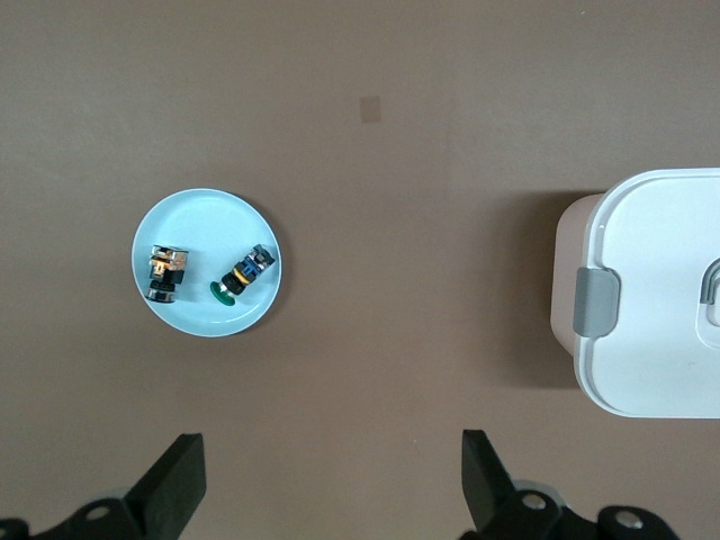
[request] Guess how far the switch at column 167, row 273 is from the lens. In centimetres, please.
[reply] 51.8
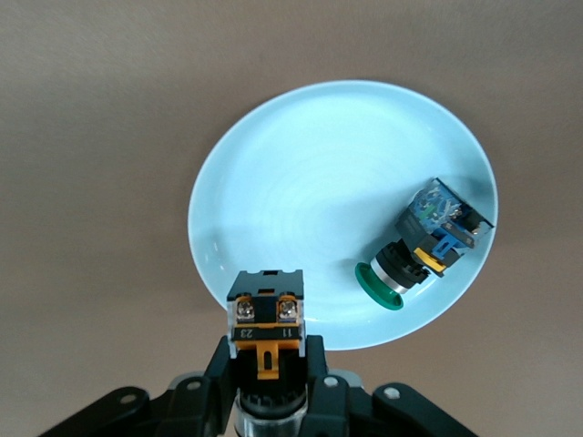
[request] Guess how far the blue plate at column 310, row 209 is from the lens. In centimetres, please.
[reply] 22.0
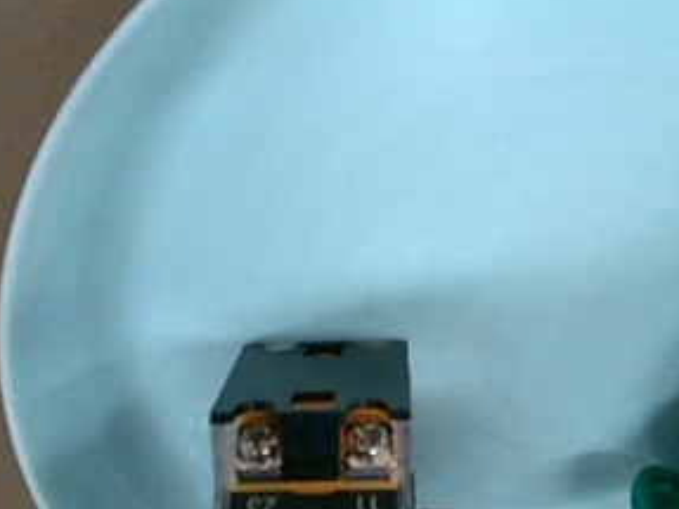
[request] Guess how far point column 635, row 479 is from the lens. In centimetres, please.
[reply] 16.1
